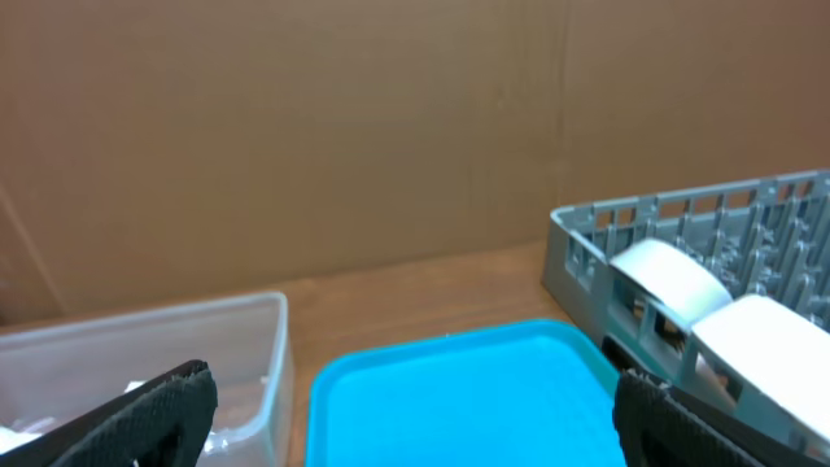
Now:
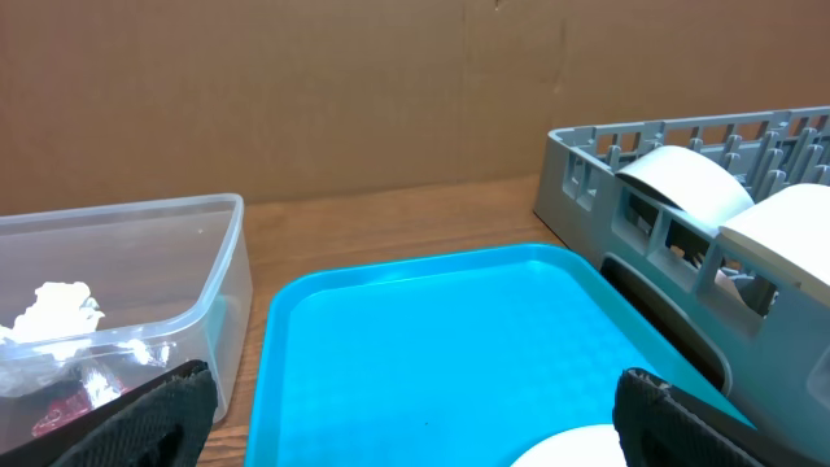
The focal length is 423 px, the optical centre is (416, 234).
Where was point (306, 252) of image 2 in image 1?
[338, 330]
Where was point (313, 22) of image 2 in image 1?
[338, 125]
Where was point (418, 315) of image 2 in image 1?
[440, 395]
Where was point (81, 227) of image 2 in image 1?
[152, 326]
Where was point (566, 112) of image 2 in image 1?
[568, 184]
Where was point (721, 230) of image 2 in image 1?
[692, 332]
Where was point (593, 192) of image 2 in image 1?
[591, 273]
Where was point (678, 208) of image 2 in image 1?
[661, 303]
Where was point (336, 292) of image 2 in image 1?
[367, 372]
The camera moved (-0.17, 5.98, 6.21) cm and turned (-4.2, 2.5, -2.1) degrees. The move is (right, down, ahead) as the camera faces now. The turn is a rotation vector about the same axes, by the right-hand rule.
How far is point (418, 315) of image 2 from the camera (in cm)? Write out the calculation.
In image 1: (440, 395)
Lens distortion: small
Without the rotation = (440, 395) rotated by (4.2, -2.5, 2.1) degrees = (416, 361)
Parallax in y = 361 - 315 = 46 px
Pixels from centre = 361 - 234 = 127 px
Depth = (focal length × move down - pixels from centre × move ahead) / parallax = (423 × 5.98 - 127 × 6.21) / 46 = (2529.54 - 788.67) / 46 = 1740.87 / 46 = 37.8 cm
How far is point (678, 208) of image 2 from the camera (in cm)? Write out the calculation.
In image 1: (661, 303)
Lens distortion: small
Without the rotation = (661, 303) rotated by (4.2, -2.5, 2.1) degrees = (633, 279)
Parallax in y = 279 - 208 = 71 px
Pixels from centre = 279 - 234 = 45 px
Depth = (focal length × move down - pixels from centre × move ahead) / parallax = (423 × 5.98 - 45 × 6.21) / 71 = (2529.54 - 279.45) / 71 = 2250.09 / 71 = 31.7 cm
